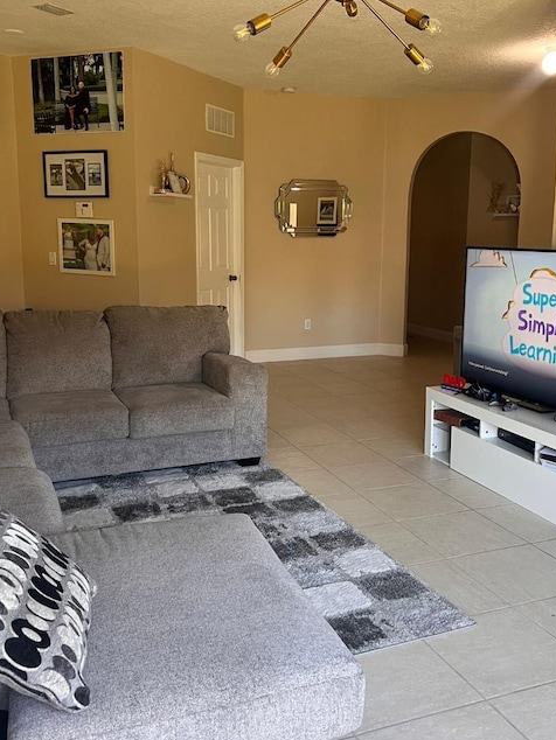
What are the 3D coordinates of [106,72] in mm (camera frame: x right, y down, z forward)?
(-1278, -2224, 5350)

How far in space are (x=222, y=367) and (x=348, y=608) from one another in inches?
74.4

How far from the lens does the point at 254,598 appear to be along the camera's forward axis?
71.3 inches

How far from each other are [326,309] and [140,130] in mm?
2797

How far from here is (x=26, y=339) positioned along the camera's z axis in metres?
4.11

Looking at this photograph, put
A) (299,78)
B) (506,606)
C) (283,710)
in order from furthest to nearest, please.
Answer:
(299,78), (506,606), (283,710)

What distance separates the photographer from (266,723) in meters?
1.50

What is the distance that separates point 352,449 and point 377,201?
146 inches

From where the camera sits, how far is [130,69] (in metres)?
5.29

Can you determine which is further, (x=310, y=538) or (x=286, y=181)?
(x=286, y=181)

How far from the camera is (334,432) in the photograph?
4.83m

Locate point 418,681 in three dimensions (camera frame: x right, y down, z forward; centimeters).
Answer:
(43, 95, 222)

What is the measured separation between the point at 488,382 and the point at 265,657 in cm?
271

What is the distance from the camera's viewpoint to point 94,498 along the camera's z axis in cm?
363

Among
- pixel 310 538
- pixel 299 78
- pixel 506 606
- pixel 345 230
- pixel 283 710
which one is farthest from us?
pixel 345 230

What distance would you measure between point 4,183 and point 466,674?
16.5ft

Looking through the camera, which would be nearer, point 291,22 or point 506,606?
point 506,606

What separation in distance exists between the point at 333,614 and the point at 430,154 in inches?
280

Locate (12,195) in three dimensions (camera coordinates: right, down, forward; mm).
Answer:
(-2122, -1398, 5771)

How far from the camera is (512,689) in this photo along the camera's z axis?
2.17 metres

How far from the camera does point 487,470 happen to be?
378 centimetres

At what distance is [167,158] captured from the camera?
570cm

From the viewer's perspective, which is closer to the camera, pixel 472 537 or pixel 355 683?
pixel 355 683
